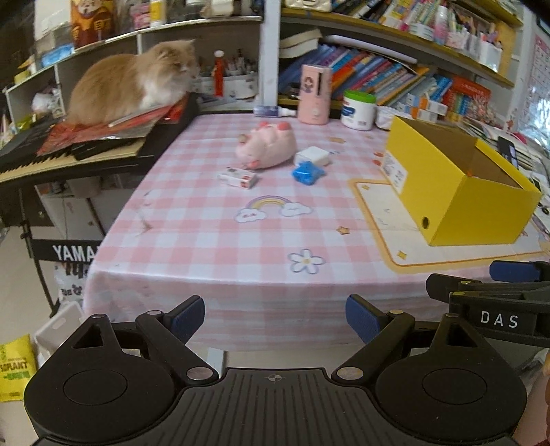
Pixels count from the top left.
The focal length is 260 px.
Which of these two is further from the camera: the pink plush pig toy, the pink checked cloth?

pink plush pig toy

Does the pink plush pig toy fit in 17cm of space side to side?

Yes.

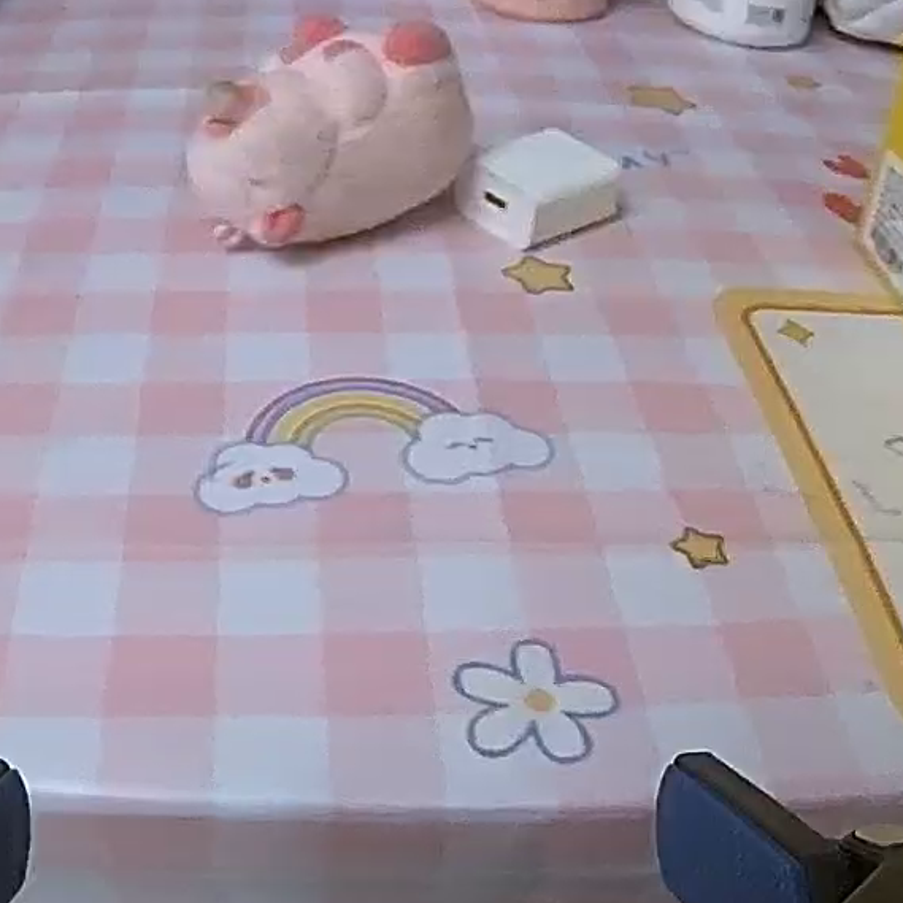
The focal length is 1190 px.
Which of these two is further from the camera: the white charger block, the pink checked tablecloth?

white charger block

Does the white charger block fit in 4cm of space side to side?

No.

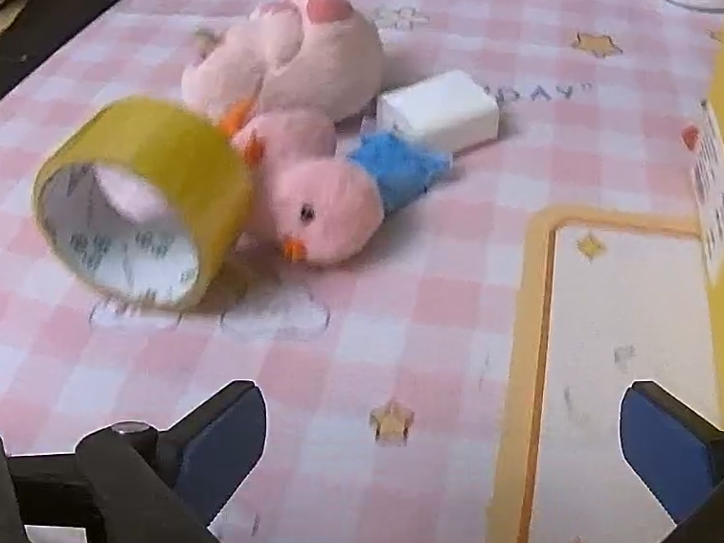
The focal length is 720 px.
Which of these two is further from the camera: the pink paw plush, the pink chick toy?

pink paw plush

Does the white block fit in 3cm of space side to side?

No.

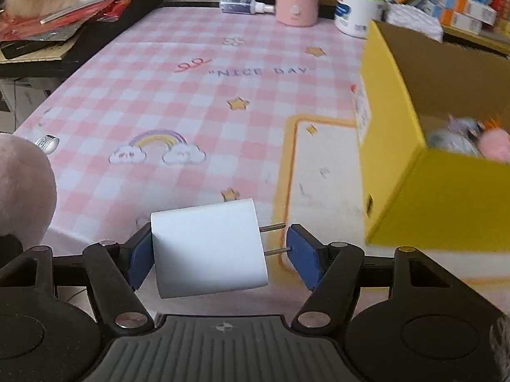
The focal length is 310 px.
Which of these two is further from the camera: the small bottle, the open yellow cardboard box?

small bottle

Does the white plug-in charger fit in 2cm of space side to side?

No.

